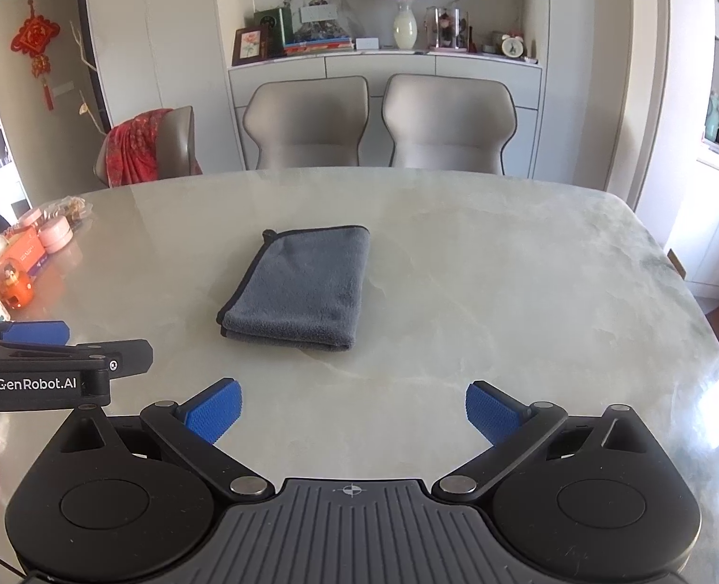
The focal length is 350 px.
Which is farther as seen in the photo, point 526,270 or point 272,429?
point 526,270

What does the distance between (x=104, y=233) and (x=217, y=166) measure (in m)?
0.969

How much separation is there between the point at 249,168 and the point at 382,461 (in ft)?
4.737

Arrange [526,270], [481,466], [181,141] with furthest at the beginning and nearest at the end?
[181,141], [526,270], [481,466]

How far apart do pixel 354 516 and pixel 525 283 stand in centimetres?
40.4

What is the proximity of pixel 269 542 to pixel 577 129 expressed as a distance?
149.9 cm

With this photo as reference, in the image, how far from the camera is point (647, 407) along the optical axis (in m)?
0.248

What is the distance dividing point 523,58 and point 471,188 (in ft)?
2.931

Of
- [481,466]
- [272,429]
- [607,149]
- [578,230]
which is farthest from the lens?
[607,149]

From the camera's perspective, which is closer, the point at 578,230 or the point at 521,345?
the point at 521,345

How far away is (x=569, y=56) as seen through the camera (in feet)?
2.911

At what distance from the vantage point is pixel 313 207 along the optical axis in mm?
559

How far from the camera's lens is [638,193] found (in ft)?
3.116

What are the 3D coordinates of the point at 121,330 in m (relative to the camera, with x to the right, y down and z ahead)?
(-0.300, 0.046, 0.371)

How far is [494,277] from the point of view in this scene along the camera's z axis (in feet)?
1.340

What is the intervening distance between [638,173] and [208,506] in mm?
1440

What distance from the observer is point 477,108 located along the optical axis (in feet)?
3.217

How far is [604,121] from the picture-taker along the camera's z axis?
1.012 m

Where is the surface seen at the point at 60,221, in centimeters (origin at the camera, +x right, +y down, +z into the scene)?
(-64.3, -15.8, 54.6)

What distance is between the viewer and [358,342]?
0.349 metres

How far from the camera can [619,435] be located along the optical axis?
66 millimetres

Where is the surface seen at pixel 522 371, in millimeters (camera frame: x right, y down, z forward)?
(154, 74, 302)
